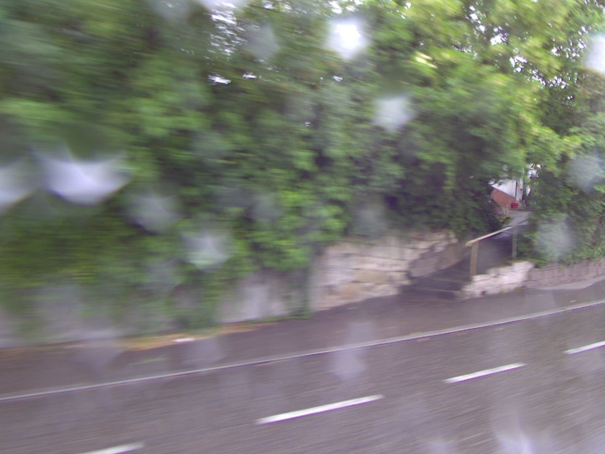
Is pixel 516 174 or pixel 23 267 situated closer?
pixel 23 267

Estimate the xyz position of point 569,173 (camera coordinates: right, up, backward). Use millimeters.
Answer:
(6678, 1277, -11050)

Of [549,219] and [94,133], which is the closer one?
[94,133]

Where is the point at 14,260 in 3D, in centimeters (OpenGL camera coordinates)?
(-332, -36, -588)

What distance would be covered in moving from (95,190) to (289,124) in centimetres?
269

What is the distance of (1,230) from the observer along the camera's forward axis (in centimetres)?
582

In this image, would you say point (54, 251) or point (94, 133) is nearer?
point (94, 133)

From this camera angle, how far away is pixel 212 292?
6736 millimetres

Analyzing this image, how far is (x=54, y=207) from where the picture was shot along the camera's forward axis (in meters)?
5.80

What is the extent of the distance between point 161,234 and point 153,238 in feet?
1.12

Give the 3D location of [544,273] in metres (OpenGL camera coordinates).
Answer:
(5.87, -1.09, -10.85)

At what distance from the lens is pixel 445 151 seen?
309 inches

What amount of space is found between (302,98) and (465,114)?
2.76 m

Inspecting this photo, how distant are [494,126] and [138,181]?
5525mm

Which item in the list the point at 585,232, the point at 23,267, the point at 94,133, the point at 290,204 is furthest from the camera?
the point at 585,232

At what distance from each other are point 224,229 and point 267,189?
2.70ft

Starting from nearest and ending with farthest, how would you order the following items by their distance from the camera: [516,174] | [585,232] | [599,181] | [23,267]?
[23,267], [516,174], [599,181], [585,232]

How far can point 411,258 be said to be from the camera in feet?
31.8

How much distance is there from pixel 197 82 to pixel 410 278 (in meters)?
5.86

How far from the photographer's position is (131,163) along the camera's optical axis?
5.20m

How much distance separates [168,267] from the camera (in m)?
6.52

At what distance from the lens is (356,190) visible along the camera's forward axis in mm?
7721

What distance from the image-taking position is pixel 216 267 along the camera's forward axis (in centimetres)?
673
